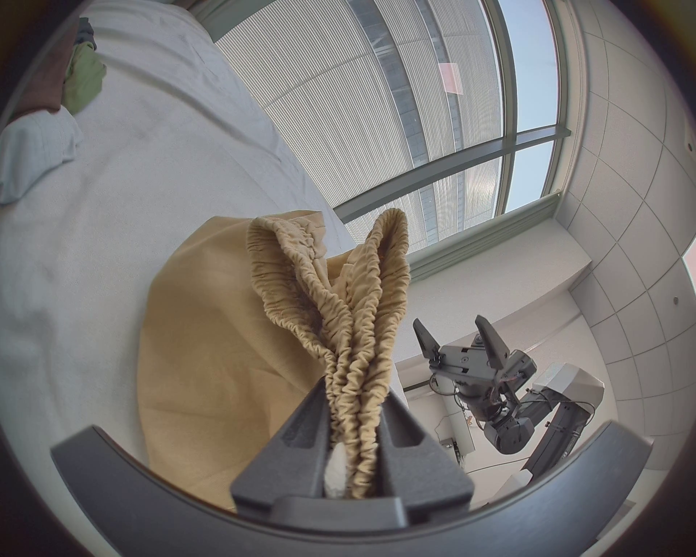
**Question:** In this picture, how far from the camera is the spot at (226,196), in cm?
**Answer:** About 27.4 cm.

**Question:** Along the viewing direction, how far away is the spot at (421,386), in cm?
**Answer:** Looks like 203.6 cm.

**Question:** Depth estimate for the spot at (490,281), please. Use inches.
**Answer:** 67.7 in or so.

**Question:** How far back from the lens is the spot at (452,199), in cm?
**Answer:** Maybe 143.4 cm.

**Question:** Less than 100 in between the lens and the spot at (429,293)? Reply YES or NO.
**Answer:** YES.

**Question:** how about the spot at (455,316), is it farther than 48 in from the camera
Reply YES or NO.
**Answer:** YES.

